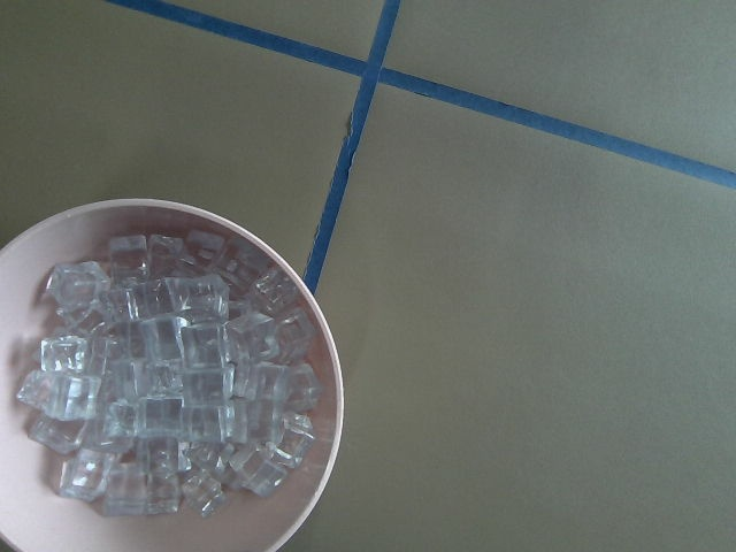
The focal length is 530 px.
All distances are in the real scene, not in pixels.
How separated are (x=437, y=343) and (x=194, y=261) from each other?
16.6cm

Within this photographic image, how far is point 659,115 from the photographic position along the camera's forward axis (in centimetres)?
35.0

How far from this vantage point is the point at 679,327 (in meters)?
0.36

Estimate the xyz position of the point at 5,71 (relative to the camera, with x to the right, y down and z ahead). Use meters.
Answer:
(-0.242, -0.135, 0.351)

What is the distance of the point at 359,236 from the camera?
0.36m

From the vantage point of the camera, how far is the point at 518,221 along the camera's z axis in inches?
13.98

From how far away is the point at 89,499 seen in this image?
1.013 feet

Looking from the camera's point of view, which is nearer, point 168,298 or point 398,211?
point 168,298

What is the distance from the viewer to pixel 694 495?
1.202 feet

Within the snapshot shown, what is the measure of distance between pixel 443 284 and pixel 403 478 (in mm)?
137

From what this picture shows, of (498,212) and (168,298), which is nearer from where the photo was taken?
(168,298)

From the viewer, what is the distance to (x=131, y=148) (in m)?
0.35

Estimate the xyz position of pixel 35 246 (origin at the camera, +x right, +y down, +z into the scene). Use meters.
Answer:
(-0.170, -0.014, 0.270)

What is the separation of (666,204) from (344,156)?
217 mm

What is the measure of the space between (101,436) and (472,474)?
0.777ft

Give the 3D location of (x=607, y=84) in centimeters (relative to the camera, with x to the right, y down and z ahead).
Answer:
(15.7, -12.5, 34.9)

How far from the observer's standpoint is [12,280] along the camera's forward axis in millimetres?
278

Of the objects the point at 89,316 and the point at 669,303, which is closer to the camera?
the point at 89,316

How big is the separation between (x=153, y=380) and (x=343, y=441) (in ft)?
0.44

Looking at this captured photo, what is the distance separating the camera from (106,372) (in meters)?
0.30

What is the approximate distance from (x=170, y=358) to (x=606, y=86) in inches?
12.66
